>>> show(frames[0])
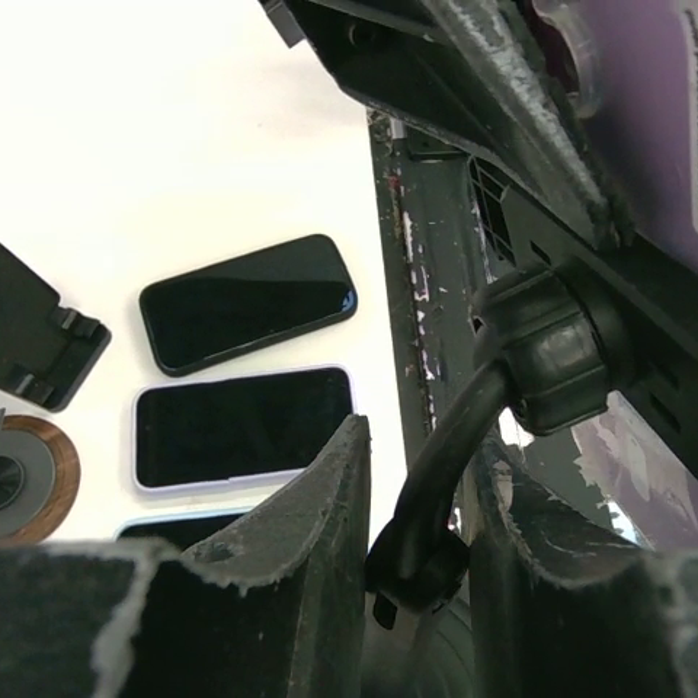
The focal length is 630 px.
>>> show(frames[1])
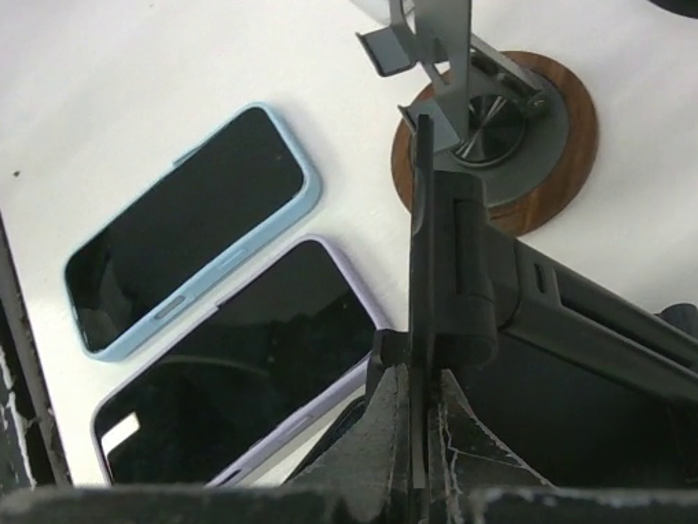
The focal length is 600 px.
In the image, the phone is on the left.
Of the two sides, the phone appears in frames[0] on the left.
